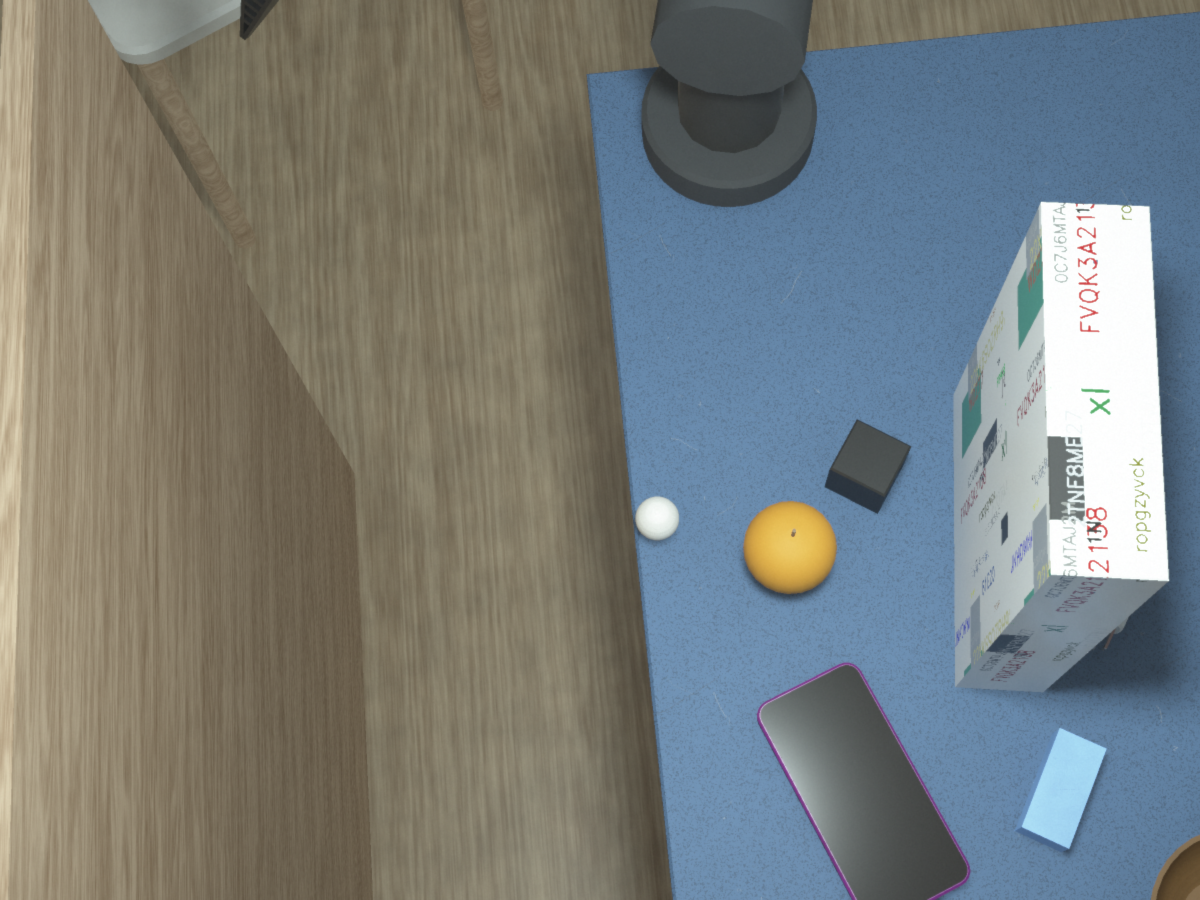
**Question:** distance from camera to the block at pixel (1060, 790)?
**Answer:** 99.2 cm.

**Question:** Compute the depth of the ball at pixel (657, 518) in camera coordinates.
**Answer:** 105.3 cm.

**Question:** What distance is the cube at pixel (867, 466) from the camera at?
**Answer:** 104.8 cm.

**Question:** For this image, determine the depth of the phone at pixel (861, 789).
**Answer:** 100.9 cm.

